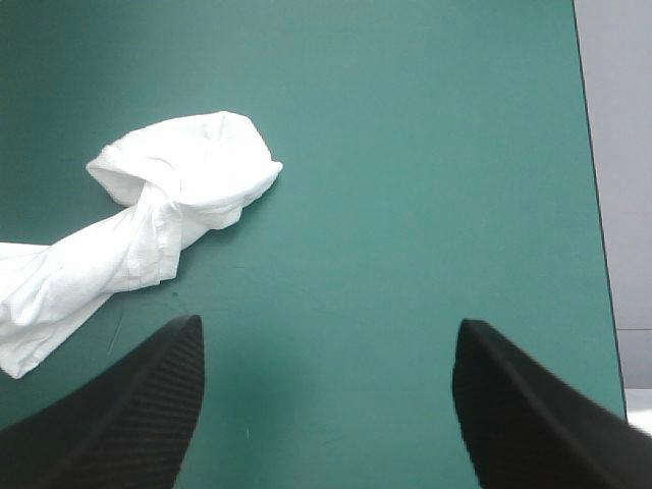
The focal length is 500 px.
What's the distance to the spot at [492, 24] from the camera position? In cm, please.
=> roughly 44.5 centimetres
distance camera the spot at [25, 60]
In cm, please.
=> roughly 38.0 centimetres
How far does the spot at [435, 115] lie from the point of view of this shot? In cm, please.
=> roughly 41.7 centimetres
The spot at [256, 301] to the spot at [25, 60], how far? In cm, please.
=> roughly 25.0 centimetres
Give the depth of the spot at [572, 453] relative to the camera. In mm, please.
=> roughly 70 millimetres
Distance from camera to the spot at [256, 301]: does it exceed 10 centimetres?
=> yes
